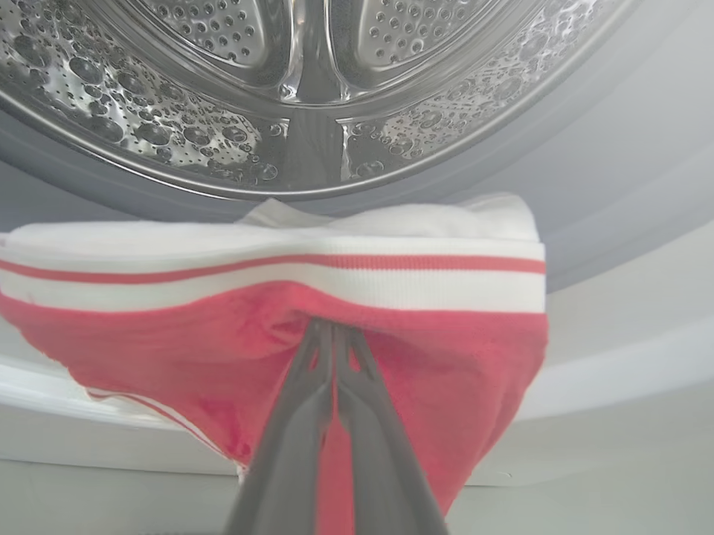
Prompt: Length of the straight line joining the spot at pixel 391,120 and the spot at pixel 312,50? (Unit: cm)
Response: 11.0 centimetres

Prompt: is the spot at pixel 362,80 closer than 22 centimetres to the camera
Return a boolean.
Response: false

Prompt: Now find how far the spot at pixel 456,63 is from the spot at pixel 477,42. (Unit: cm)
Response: 2.6 centimetres

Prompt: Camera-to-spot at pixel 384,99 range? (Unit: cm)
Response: 40.0 centimetres

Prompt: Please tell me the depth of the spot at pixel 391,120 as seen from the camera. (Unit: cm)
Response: 39.6 centimetres

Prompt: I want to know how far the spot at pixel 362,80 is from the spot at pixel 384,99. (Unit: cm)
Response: 3.2 centimetres

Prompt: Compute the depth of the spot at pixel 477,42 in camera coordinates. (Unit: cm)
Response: 36.7 centimetres

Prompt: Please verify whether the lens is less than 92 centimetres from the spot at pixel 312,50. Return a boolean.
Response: true

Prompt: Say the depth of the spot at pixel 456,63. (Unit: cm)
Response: 37.6 centimetres

